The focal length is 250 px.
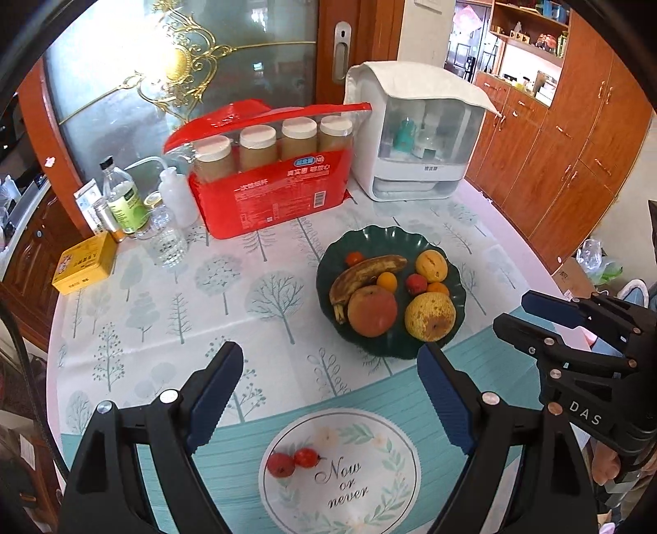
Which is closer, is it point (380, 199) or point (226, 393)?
point (226, 393)

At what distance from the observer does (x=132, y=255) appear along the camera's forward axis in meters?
0.411

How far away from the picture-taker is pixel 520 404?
27.6cm

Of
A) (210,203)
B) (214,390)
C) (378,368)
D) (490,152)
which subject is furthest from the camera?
(490,152)

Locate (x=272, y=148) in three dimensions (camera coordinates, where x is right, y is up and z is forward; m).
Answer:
(-0.080, 0.191, 0.330)

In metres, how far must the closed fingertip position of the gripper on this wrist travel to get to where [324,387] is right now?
0.202

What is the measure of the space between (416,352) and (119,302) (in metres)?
0.504

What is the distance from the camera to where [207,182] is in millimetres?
314

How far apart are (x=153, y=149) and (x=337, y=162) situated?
1.338 feet

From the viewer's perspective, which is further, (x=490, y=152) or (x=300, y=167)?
(x=490, y=152)

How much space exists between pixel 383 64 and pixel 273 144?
0.772 ft

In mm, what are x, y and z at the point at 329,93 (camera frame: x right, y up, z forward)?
(5, 412, 455)

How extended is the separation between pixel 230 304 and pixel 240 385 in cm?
12.6

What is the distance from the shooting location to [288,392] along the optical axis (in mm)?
297

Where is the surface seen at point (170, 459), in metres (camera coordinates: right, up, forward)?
(-0.042, -0.049, 0.045)

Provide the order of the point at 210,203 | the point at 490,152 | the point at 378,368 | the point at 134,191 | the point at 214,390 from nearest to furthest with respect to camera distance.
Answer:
the point at 214,390 → the point at 378,368 → the point at 210,203 → the point at 134,191 → the point at 490,152

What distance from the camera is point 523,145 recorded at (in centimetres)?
118.9

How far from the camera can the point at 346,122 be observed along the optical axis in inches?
14.00

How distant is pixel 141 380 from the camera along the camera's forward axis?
27.7cm

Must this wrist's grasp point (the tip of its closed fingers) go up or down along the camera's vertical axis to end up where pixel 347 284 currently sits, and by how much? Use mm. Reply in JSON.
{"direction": "up", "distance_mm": 27}

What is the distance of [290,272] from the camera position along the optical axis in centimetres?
40.3

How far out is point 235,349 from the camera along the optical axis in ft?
0.345

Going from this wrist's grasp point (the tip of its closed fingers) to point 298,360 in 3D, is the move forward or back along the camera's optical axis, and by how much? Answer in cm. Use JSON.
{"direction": "forward", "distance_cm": 19.2}

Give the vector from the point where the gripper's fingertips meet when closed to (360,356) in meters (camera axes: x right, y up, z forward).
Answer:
(0.046, -0.071, 0.198)

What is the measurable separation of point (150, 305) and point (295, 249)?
0.275m

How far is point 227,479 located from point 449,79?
716 millimetres
